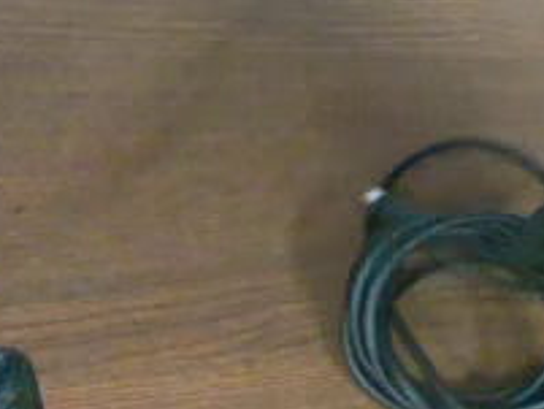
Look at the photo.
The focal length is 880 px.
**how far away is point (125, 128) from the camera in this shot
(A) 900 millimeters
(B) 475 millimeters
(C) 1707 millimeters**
B

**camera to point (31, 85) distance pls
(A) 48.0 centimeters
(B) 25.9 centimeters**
A

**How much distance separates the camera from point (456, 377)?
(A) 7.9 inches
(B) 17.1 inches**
B

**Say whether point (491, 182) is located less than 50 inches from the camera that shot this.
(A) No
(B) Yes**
B

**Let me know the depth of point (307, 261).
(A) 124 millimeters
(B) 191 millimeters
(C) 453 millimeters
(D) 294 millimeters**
C

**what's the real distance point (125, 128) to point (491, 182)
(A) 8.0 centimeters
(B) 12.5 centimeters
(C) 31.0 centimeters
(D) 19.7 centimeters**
D

